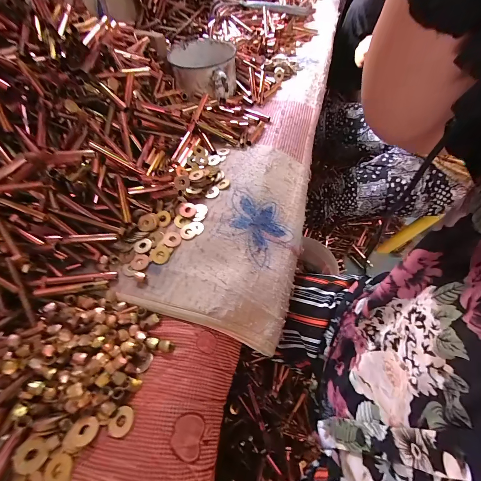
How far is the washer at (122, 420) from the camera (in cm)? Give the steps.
Opposite edges: (132, 408), (110, 436)
Physical size ≈ 3.5 cm
Size in pixels = √((132 - 110)² + (436 - 408)²) = 36 px
Focal length ≈ 250 px
Distance from the camera = focal length × physical size / size in pixels = 250 × 3.5 / 36 = 24.3 cm
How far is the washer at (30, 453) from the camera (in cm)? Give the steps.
Opposite edges: (13, 472), (46, 440)
Physical size ≈ 4.3 cm
Size in pixels = √((46 - 13)² + (472 - 440)²) = 46 px
Distance from the camera = focal length × physical size / size in pixels = 250 × 4.3 / 46 = 23.4 cm
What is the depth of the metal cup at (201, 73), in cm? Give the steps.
Opposite edges: (166, 57), (235, 57)
Physical size ≈ 15.3 cm
Size in pixels = 235 - 166 = 69 px
Distance from the camera = focal length × physical size / size in pixels = 250 × 15.3 / 69 = 55.4 cm
